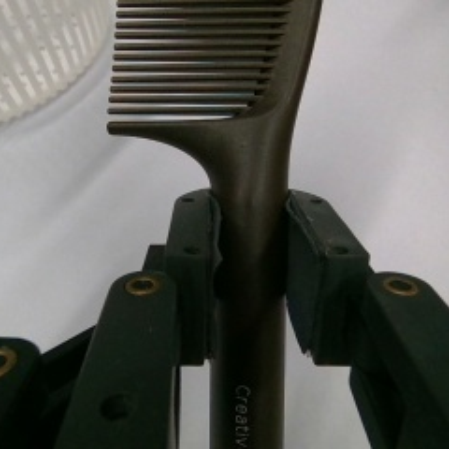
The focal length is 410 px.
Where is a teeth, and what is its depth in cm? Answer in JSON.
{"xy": [197, 47], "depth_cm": 8.9}
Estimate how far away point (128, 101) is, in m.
0.089
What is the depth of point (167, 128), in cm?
8.9
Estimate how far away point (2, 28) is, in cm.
15.9
